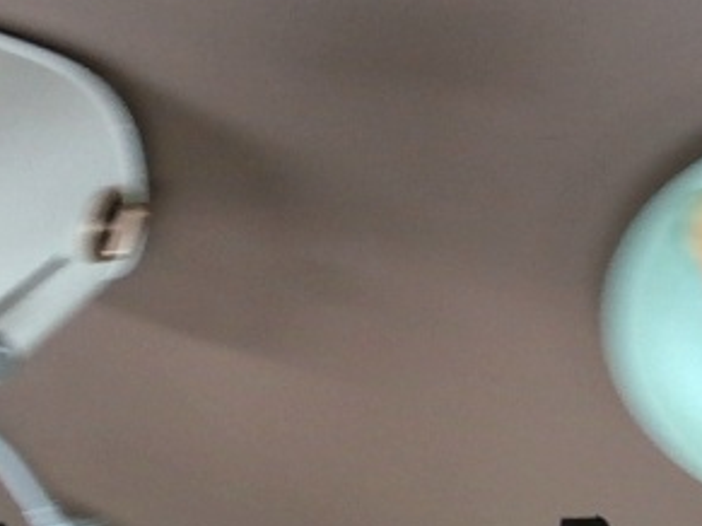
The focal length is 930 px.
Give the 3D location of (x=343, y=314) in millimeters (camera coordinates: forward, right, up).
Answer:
(487, -4, -26)

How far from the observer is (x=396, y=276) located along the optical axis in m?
0.460

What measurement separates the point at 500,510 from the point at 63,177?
0.952 feet

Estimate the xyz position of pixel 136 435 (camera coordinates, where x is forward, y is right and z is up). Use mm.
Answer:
(606, -138, -110)

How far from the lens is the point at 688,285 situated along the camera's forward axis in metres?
0.390

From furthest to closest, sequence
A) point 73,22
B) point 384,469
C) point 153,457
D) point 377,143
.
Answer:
point 153,457
point 384,469
point 73,22
point 377,143

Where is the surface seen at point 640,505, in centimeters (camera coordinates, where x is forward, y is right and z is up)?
(47.7, 14.6, -12.2)

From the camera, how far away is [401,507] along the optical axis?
54.5 centimetres

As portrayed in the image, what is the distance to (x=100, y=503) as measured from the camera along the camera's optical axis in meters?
0.661

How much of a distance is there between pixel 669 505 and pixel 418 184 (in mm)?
206

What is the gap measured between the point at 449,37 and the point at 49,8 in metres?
0.206

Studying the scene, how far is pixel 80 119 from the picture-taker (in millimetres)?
434

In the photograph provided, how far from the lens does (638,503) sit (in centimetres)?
47.7

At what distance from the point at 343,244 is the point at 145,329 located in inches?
6.04

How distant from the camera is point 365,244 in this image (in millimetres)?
457

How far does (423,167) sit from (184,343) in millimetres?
198

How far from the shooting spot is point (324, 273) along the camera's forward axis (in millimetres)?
478

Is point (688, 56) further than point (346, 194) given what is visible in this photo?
No

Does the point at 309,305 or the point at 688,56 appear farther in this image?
the point at 309,305

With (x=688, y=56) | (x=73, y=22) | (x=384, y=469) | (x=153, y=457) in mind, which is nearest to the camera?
(x=688, y=56)

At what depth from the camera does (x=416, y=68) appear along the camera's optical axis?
398 mm

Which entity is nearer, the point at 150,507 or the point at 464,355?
the point at 464,355

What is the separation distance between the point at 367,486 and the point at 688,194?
26.8cm
